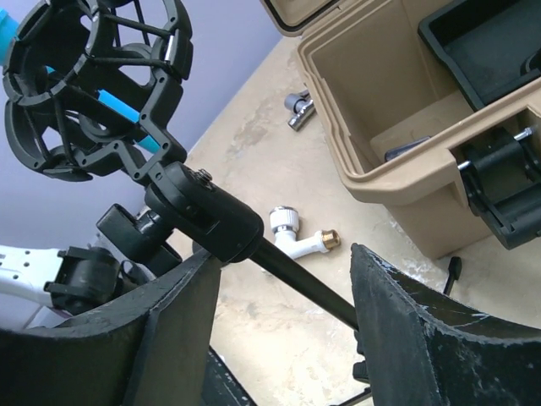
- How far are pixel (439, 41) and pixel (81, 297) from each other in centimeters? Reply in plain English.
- The distance from pixel (439, 41) to pixel (81, 297) is 52.0 centimetres.
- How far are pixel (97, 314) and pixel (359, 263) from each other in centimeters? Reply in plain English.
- The distance from pixel (97, 314) to pixel (359, 263) is 8.3 centimetres.
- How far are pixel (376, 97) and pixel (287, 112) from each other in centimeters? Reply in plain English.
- The distance from pixel (376, 97) to pixel (287, 112) is 23.7 centimetres.
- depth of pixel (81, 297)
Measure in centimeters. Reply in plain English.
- The distance between the lens and pixel (81, 297) is 46.9 centimetres.
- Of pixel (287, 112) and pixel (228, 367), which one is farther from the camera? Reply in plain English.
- Seen from the camera, of pixel (228, 367) and pixel (287, 112) the further one is pixel (287, 112).
